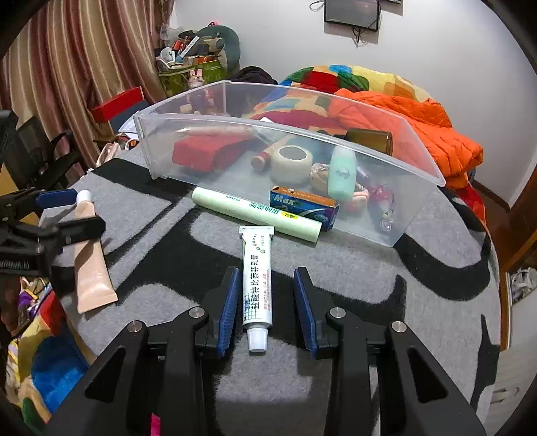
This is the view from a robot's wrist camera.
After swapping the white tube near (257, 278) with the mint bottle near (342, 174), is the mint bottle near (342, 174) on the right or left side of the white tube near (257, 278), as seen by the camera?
Left.
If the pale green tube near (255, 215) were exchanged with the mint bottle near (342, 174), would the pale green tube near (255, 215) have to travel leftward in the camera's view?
No.
